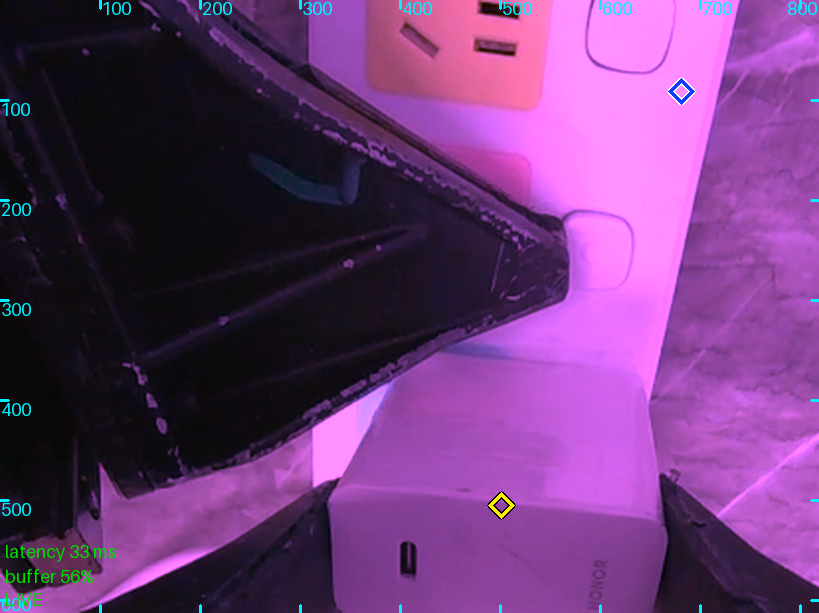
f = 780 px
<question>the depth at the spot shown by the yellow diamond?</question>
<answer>Maybe 4.9 inches.</answer>
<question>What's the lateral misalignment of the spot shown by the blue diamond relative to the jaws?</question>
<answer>From here, 1.3 inches to the right.</answer>
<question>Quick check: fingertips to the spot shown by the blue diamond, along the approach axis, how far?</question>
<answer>Roughly 2.1 inches.</answer>
